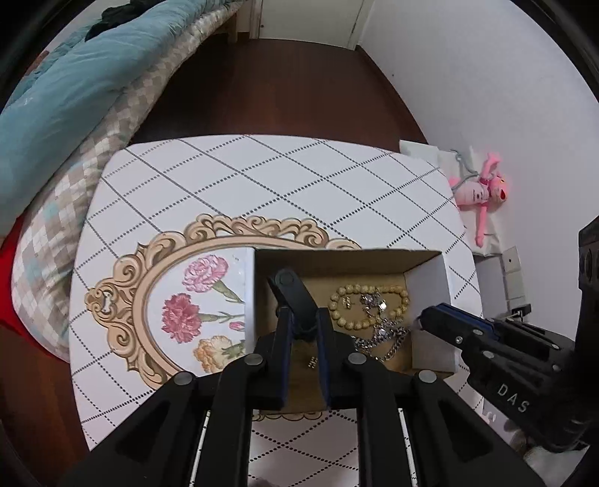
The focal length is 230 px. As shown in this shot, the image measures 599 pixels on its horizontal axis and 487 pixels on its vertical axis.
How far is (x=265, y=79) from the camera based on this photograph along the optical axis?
102.1 centimetres

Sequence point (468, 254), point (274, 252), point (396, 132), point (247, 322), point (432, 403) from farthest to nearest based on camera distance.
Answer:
point (396, 132) > point (468, 254) > point (274, 252) > point (247, 322) > point (432, 403)

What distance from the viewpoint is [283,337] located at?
9.5 centimetres

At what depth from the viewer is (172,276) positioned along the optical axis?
0.685 ft

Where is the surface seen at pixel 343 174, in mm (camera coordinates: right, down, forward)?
(55, -106, 287)

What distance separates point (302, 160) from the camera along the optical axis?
0.930ft

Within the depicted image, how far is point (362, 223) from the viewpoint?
0.267 m

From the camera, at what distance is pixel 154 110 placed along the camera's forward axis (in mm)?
821

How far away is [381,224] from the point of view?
0.271 meters

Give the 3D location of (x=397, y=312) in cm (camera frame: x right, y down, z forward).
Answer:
(10.5, 6.3, 23.0)

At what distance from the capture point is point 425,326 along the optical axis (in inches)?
5.74

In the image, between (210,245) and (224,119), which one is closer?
(210,245)

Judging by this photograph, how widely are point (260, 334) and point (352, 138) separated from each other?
1.003 metres

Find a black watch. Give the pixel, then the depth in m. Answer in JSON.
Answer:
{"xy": [296, 292], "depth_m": 0.171}

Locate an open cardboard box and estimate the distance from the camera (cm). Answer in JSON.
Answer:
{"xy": [431, 274], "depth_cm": 20.5}

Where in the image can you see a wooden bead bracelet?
(369, 305)

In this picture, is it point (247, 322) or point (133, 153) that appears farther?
point (133, 153)

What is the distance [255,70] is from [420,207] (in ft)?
4.465

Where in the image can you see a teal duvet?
(75,75)

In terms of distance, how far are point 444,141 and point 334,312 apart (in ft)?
3.402

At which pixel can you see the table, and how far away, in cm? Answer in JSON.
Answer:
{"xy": [300, 180], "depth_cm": 27.2}

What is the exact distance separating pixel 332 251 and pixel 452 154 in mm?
873
